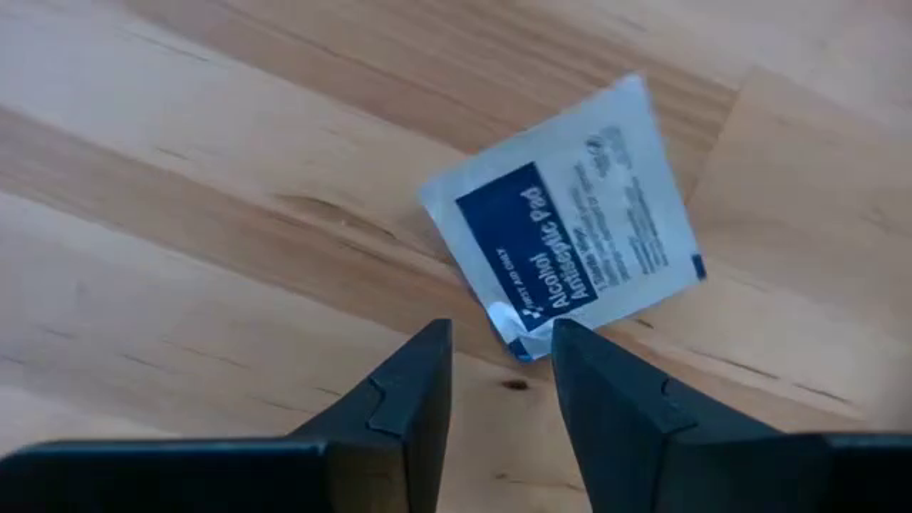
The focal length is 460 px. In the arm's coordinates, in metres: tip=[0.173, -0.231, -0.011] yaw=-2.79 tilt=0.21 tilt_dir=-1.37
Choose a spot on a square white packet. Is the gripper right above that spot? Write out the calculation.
Square white packet: pixel (572, 214)
Spot straight below the gripper: (507, 332)
Offset right in the picture ≈ 0.015 m
Offset up in the picture ≈ 0.029 m
Picture right, in the arm's axes = (cos(yaw), sin(yaw)) = (cos(-2.79), sin(-2.79)) = (-0.939, -0.344)
Picture up, in the arm's axes = (-sin(yaw), cos(yaw)) = (0.344, -0.939)
Move = offset right × picture right + offset up × picture up = 0.015 × (-0.939, -0.344) + 0.029 × (0.344, -0.939) = (-0.004, -0.032) m
Goal = tip + move = (0.173, -0.231) + (-0.004, -0.032) = (0.169, -0.263) m
Length of the move = √((-0.004)² + (-0.032)²) = 0.032 m
Lined up (within 0.02 m)? 0.032 ≥ 0.02, so no
